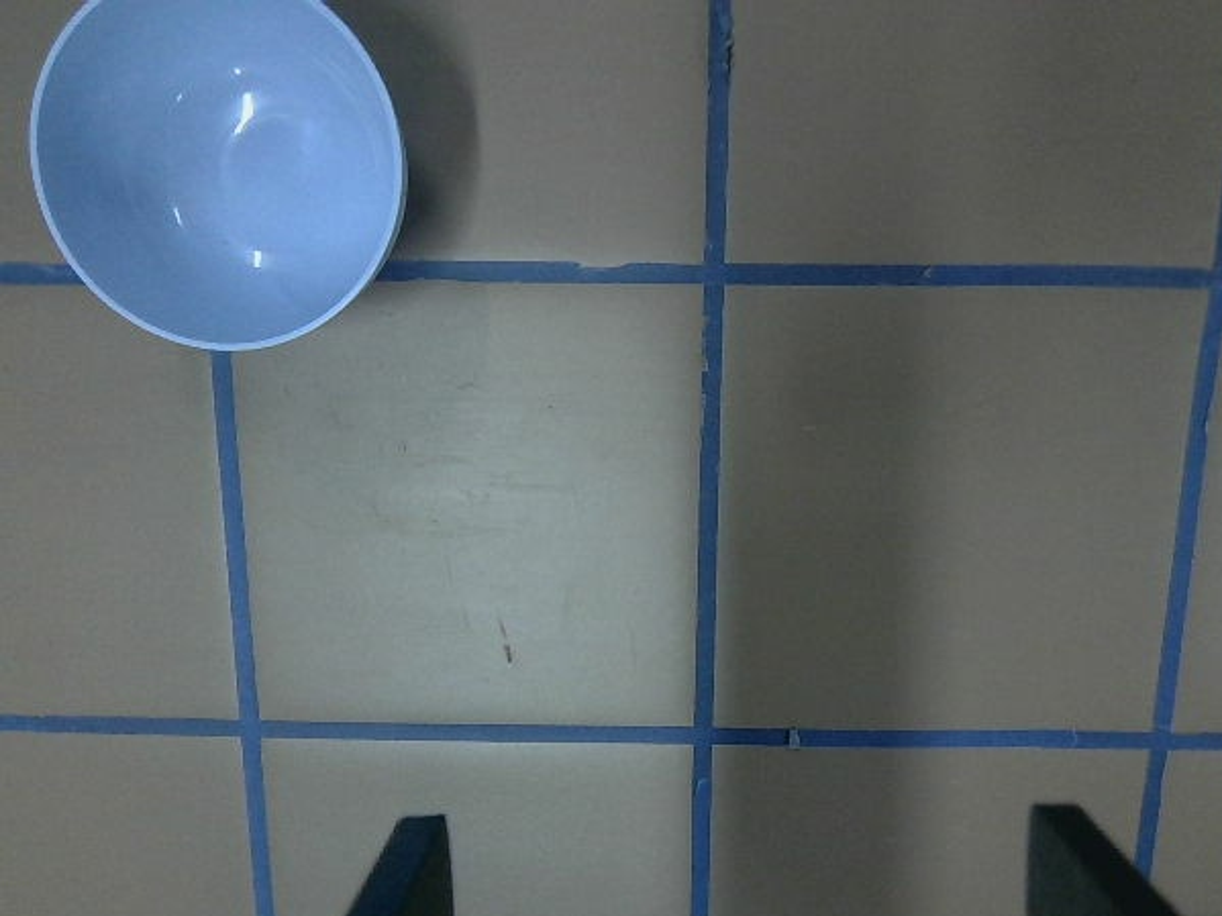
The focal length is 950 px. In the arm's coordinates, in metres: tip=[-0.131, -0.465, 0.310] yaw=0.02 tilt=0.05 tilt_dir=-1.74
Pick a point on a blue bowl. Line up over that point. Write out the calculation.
Blue bowl: pixel (221, 174)
Where the gripper would land: (693, 505)
Error right in the image ~ -0.213 m
Error up in the image ~ 0.160 m
Image right, in the arm's axes = (cos(yaw), sin(yaw)) = (cos(0.02), sin(0.02)) = (1.000, 0.020)
Image up, in the arm's axes = (-sin(yaw), cos(yaw)) = (-0.020, 1.000)
Move = error right * image right + error up * image up = -0.213 * (1.000, 0.020) + 0.160 * (-0.020, 1.000) = (-0.216, 0.156) m
New position = tip + move = (-0.131, -0.465) + (-0.216, 0.156) = (-0.347, -0.309) m
Length of the move = sqrt((-0.216)**2 + 0.156**2) = 0.266 m
Lined up already (within 0.02 m)? 0.266 >= 0.02, so no
